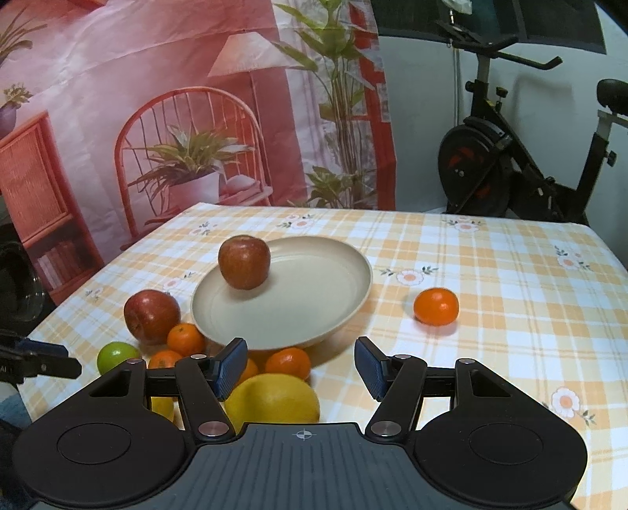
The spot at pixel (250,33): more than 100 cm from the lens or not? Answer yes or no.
No

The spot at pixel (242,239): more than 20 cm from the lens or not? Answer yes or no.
Yes

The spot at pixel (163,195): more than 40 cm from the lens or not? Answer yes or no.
Yes

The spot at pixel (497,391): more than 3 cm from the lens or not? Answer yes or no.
Yes

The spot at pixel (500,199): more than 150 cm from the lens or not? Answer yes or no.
No

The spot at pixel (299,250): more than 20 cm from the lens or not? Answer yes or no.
Yes

